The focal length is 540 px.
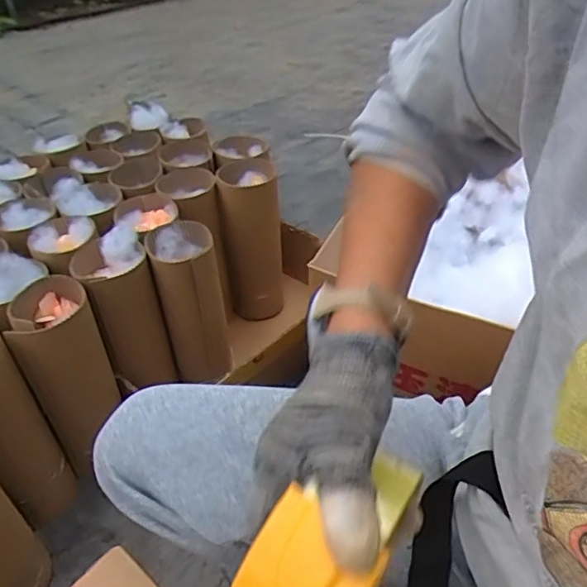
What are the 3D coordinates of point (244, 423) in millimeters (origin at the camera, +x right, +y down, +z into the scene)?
(-39, 104, 431)

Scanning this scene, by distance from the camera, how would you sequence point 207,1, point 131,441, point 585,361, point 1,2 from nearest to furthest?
1. point 585,361
2. point 131,441
3. point 1,2
4. point 207,1

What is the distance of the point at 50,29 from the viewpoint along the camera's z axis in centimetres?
130.1

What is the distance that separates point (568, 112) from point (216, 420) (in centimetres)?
32.5

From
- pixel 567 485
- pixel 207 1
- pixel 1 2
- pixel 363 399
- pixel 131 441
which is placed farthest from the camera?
pixel 207 1

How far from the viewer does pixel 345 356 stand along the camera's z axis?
0.917 ft

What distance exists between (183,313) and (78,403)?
7.18 inches

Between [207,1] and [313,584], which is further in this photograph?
[207,1]

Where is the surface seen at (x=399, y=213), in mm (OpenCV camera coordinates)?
(65, -49, 332)

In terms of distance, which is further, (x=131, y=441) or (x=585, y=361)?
(x=131, y=441)

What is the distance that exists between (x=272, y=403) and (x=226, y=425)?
0.144 feet

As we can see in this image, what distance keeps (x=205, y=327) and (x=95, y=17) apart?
1021mm

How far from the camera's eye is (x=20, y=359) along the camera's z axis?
0.627 m

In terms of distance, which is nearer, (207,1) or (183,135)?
(183,135)

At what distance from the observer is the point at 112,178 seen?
2.702 feet

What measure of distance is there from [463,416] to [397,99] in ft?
0.943

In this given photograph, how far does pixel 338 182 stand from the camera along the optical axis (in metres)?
1.412

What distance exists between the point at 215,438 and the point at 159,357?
1.302 feet

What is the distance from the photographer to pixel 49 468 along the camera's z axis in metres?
0.701

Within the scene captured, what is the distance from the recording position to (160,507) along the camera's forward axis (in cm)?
41.3

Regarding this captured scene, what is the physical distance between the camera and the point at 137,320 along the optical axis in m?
0.735

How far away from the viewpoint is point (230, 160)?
877 mm

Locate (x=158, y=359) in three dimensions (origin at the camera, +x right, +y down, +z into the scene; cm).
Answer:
(-19.8, 9.6, 79.0)
